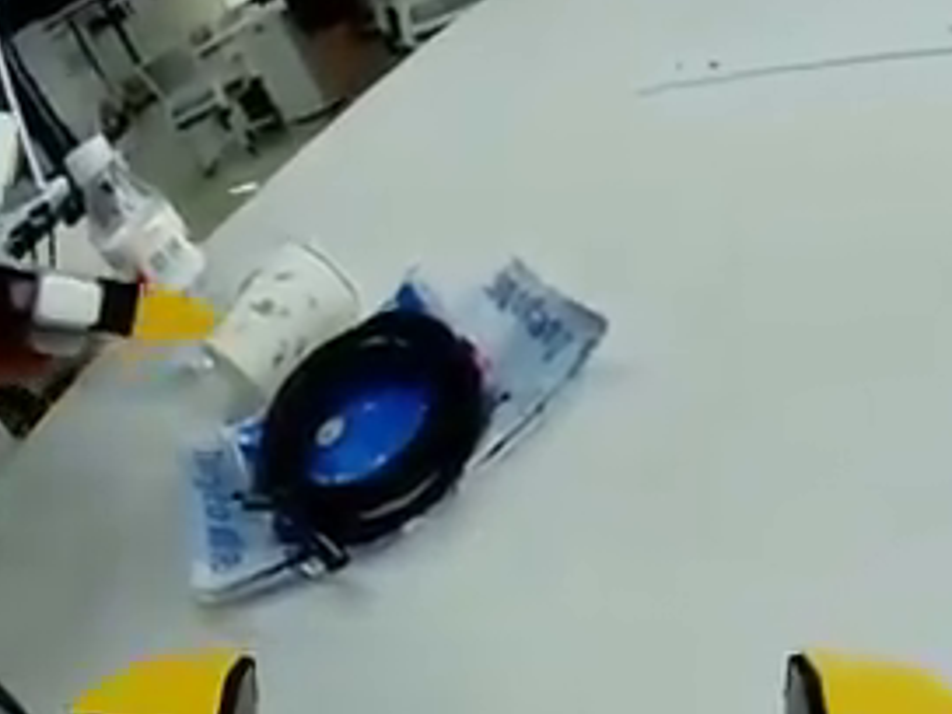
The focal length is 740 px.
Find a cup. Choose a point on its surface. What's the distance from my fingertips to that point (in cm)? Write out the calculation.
Where the fingertips would meet: pixel (561, 634), depth ≈ 12.8 cm
Cup: pixel (285, 309), depth ≈ 40.3 cm
Ahead = object depth − fingertip depth = 40.3 − 12.8 = 27.5 cm
Right of the fingertips ≈ -13.2 cm
Down from the fingertips ≈ -6.8 cm
Distance = √(ahead² + right² + down²) = √(27.5² + (-13.2)² + (-6.8)²) = 31.3 cm
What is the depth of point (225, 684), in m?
0.091
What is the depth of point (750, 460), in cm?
25.3
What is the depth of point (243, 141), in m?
4.502
